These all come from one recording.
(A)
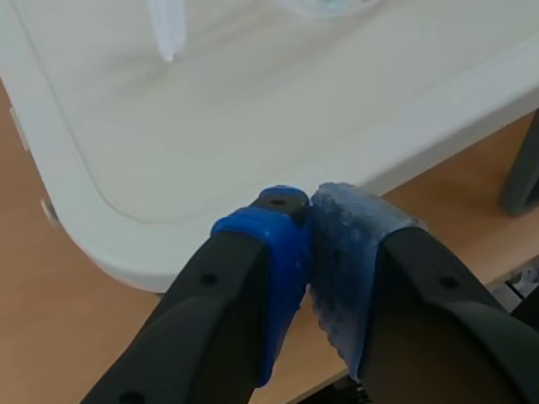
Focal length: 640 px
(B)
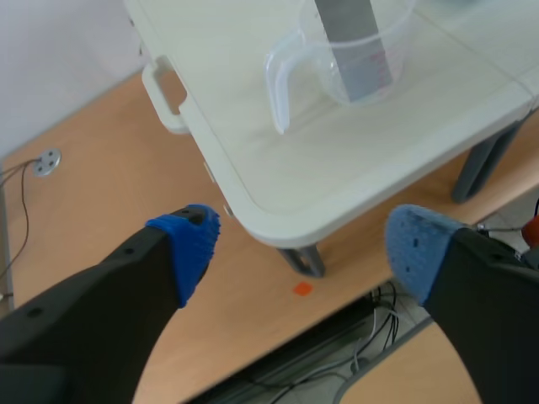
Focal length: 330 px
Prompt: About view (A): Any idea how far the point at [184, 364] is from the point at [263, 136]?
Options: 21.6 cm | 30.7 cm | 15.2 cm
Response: 21.6 cm

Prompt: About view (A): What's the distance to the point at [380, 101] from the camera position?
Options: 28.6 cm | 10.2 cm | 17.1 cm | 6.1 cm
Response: 28.6 cm

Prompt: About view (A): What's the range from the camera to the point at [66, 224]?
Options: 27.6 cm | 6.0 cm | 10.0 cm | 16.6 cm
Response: 27.6 cm

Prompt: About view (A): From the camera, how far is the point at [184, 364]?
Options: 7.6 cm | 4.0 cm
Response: 7.6 cm

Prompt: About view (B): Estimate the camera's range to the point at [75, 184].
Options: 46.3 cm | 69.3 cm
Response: 69.3 cm

